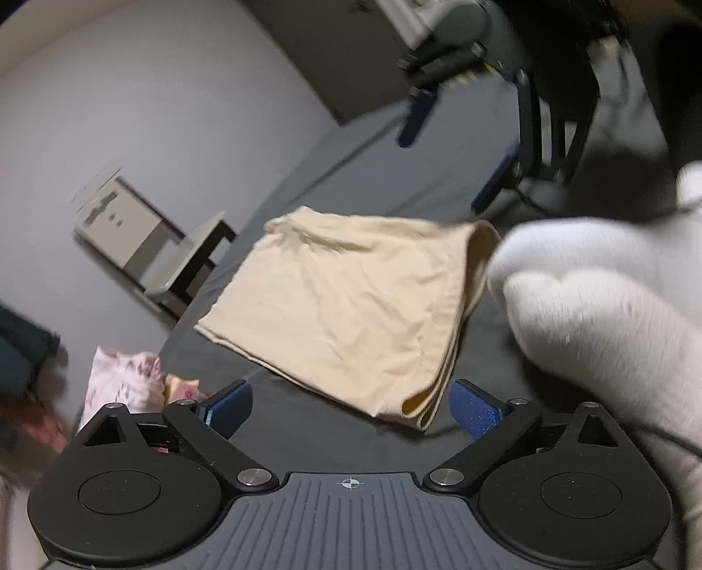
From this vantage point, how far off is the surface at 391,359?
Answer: 24.4 centimetres
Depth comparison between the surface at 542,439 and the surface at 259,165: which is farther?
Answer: The surface at 259,165
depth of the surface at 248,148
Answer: 188.4 centimetres
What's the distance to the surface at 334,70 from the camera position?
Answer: 213.9 centimetres
